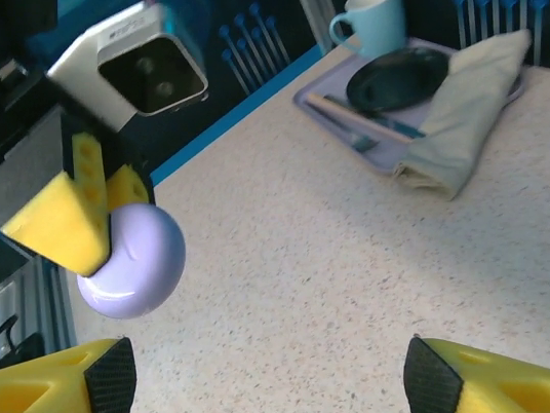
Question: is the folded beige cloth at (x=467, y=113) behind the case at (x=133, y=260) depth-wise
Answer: Yes.

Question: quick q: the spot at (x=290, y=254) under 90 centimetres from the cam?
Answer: Yes.

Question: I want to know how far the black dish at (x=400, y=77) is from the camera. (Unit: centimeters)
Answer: Around 61.5 centimetres.

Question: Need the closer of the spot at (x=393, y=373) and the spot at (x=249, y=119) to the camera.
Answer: The spot at (x=393, y=373).

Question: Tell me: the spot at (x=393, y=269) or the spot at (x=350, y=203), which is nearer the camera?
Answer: The spot at (x=393, y=269).

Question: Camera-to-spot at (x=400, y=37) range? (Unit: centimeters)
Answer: Around 65.2 centimetres.

